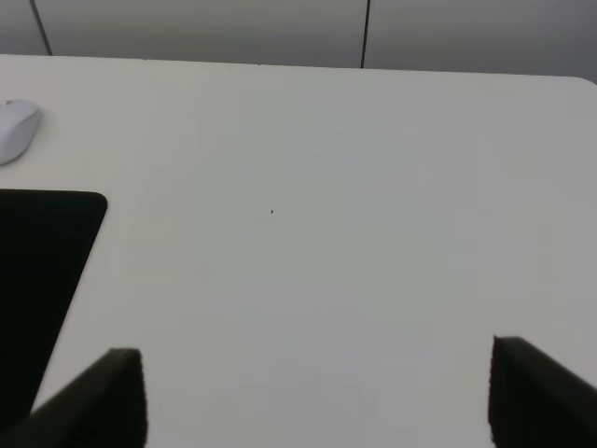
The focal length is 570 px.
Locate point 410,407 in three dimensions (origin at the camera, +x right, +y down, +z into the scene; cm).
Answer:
(7.5, 12.4, 38.8)

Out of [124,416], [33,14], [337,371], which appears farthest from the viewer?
[33,14]

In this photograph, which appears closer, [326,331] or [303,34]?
[326,331]

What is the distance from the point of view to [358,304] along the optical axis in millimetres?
447

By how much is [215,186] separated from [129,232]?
9.2 centimetres

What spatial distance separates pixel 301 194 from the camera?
1.750ft

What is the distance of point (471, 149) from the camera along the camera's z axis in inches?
22.97

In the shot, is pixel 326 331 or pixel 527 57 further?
pixel 527 57

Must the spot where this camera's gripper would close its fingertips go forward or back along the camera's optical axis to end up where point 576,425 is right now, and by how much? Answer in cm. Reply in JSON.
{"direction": "back", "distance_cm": 3.6}

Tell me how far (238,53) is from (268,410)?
52.1 centimetres

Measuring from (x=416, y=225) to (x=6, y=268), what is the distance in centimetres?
34.5

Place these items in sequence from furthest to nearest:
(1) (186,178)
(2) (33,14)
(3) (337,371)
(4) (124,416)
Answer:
(2) (33,14)
(1) (186,178)
(3) (337,371)
(4) (124,416)

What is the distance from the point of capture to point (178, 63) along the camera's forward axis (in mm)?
671

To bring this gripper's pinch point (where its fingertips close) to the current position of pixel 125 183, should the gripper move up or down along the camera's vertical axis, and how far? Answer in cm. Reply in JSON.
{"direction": "up", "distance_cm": 6.9}

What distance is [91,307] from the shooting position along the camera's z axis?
17.33 inches

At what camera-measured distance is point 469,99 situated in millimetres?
641

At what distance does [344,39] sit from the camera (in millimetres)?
743

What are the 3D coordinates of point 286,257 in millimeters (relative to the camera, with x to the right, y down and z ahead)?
(-12, 28, 480)

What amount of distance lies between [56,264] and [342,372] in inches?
9.70

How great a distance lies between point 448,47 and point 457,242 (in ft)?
1.174

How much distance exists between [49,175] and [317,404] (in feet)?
1.104

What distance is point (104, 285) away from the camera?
1.494ft

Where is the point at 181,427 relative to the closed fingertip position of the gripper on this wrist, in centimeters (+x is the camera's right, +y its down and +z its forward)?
(-8.0, 10.2, 25.2)

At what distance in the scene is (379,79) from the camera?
662 mm

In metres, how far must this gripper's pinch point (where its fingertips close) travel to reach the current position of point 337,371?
0.296

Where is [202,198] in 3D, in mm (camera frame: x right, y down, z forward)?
(-90, -24, 526)
